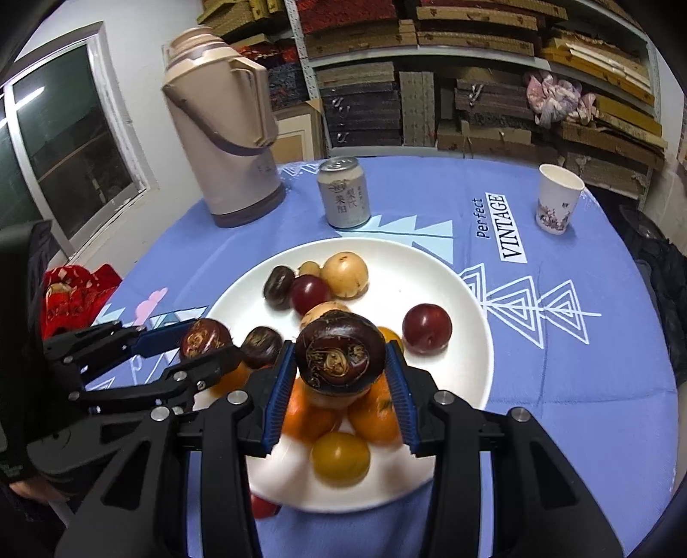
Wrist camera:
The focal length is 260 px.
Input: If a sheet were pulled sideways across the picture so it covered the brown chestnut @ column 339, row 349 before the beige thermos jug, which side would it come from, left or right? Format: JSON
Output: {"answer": "right"}
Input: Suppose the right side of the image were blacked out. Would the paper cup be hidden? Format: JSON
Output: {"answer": "yes"}
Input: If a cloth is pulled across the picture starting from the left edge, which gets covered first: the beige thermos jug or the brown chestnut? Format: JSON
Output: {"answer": "the beige thermos jug"}
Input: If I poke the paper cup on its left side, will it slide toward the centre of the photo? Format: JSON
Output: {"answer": "no"}
